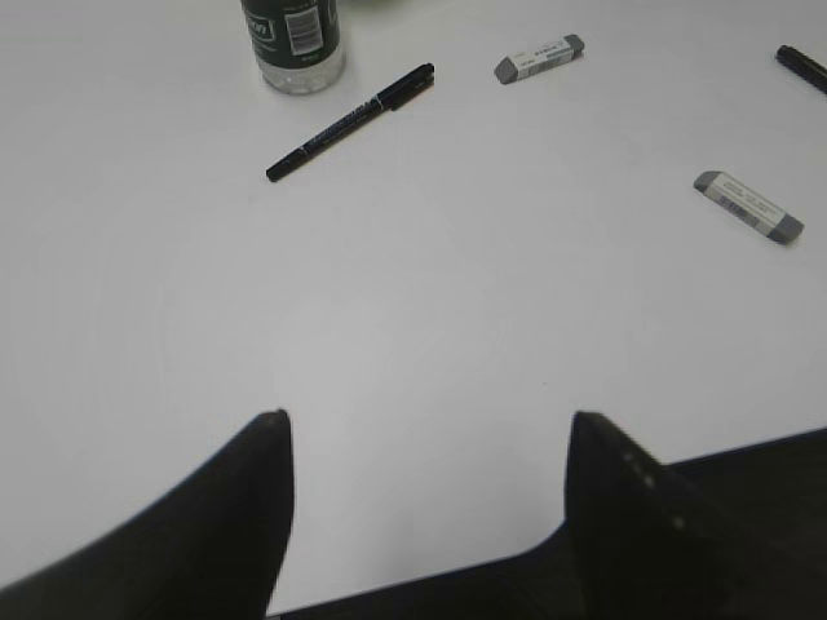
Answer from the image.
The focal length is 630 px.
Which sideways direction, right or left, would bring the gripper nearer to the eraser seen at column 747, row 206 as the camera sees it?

right

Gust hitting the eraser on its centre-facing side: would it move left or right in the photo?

right

